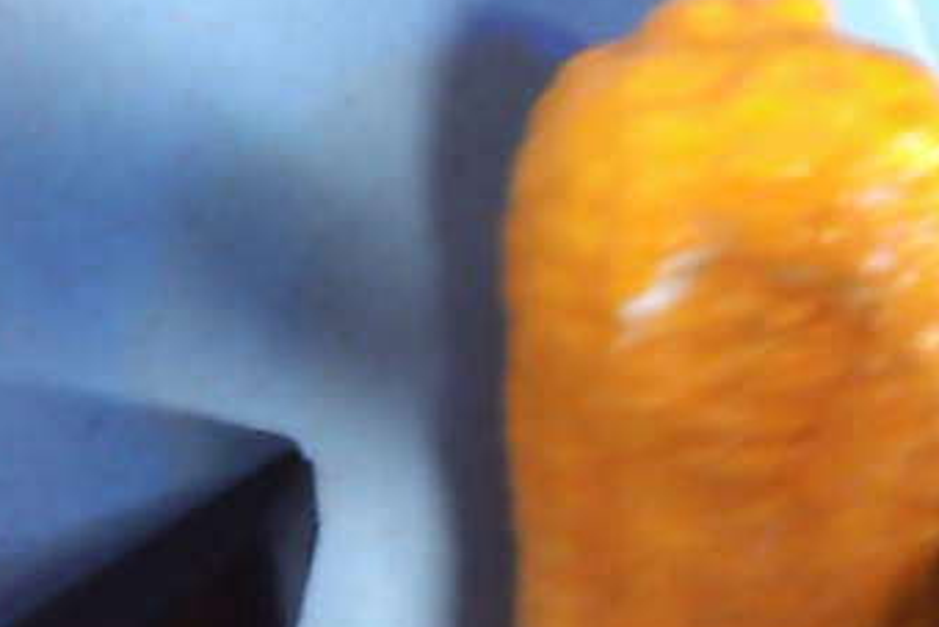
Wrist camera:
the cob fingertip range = 20 mm
